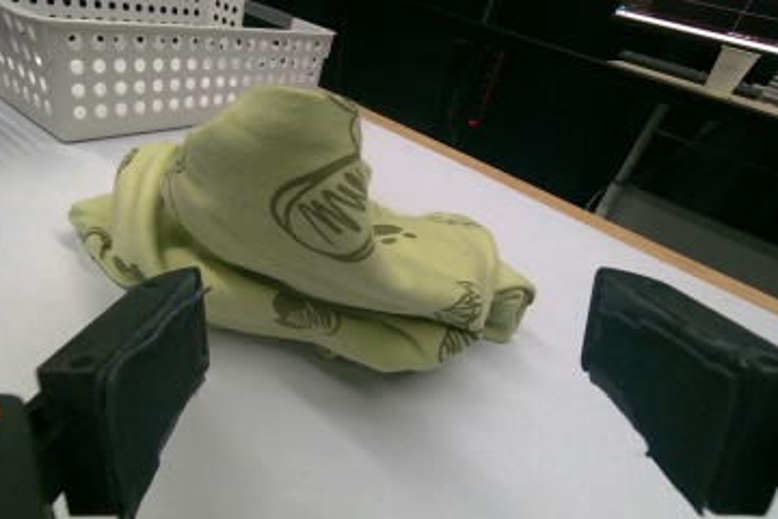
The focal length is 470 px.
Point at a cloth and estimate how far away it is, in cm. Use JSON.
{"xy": [338, 275], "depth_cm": 15.2}
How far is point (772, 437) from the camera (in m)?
0.062
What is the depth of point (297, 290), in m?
0.182
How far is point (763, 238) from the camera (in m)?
1.438
